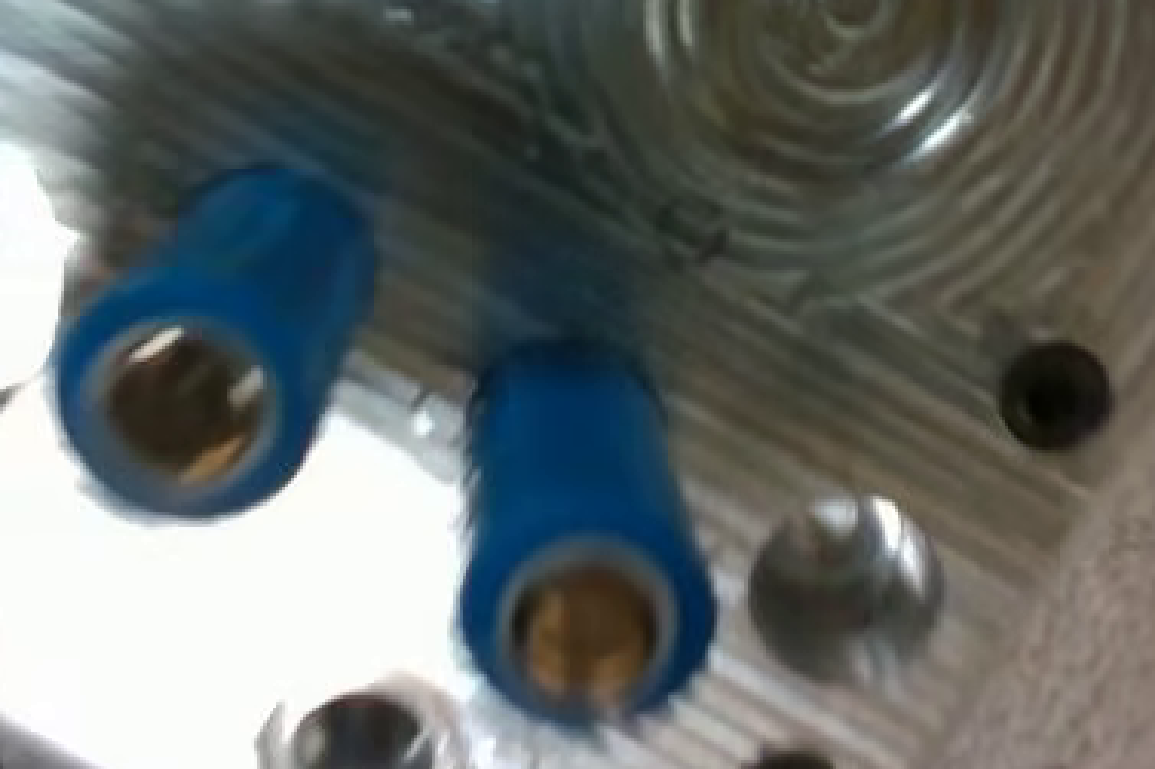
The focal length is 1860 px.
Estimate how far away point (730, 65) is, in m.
0.167
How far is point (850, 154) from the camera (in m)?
0.170
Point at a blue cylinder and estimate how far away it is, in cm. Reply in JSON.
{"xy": [197, 366], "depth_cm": 12.4}
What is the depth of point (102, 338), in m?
0.123
